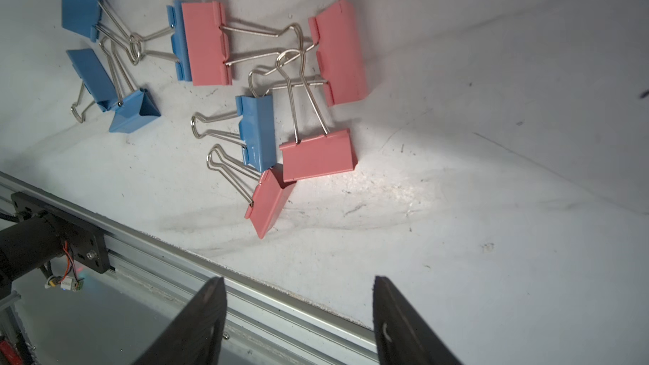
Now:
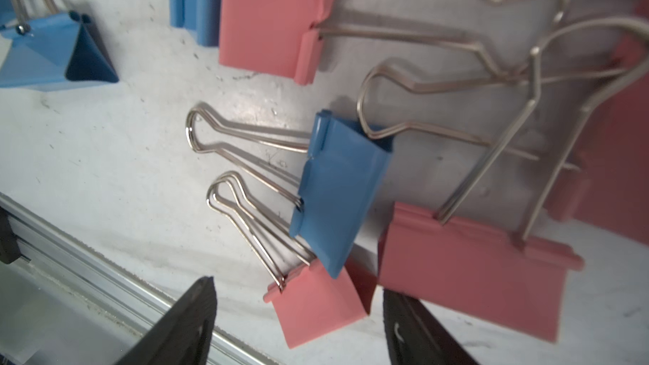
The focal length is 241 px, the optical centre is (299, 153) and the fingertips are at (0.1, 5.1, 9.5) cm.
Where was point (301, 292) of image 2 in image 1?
[259, 202]
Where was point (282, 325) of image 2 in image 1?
[256, 228]
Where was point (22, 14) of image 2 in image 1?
[120, 98]
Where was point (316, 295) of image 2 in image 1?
[265, 199]
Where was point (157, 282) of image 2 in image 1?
[192, 247]
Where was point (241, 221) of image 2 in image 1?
[226, 173]
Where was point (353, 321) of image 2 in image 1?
[283, 205]
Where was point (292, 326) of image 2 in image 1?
[259, 225]
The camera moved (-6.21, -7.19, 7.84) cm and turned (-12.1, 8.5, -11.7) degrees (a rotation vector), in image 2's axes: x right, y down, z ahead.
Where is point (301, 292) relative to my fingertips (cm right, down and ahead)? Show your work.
Match in image 1: (259, 202)
Lens distortion: small
Without the rotation = (259, 202) rotated by (12.1, -8.5, 11.7) degrees = (218, 139)
Shift in y = 139 - 292 = -153 px
Pixels from centre = 139 - 153 = -14 px
Depth = (focal length * move down - pixels from centre * move ahead) / shift = (241 * (-7.19) - (-14) * 7.84) / (-153) = (-1732.79 - (-109.76)) / (-153) = -1623.03 / (-153) = 10.6 cm
Right of the camera: about 0.1 cm
Down from the camera: about 5.7 cm
Offset = (right, down, depth) - fingertips = (0.1, 5.7, 10.6) - (0.1, 5.1, 9.5) = (0.0, 0.6, 1.1) cm
Would the fingertips close on that exact spot? maybe
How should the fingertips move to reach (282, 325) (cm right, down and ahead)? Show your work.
Match in image 1: (256, 228)
Lens distortion: small
Without the rotation = (256, 228) rotated by (12.1, -8.5, 11.7) degrees = (211, 163)
Shift in y = 163 - 325 = -162 px
Pixels from centre = 163 - 153 = 10 px
Depth = (focal length * move down - pixels from centre * move ahead) / shift = (241 * (-7.19) - 10 * 7.84) / (-162) = (-1732.79 - 78.4) / (-162) = -1811.19 / (-162) = 11.2 cm
Right of the camera: about -0.8 cm
Down from the camera: about 7.5 cm
Offset = (right, down, depth) - fingertips = (-0.8, 7.5, 11.2) - (0.1, 5.1, 9.5) = (-0.9, 2.4, 1.7) cm
Would the fingertips close on that exact spot? no
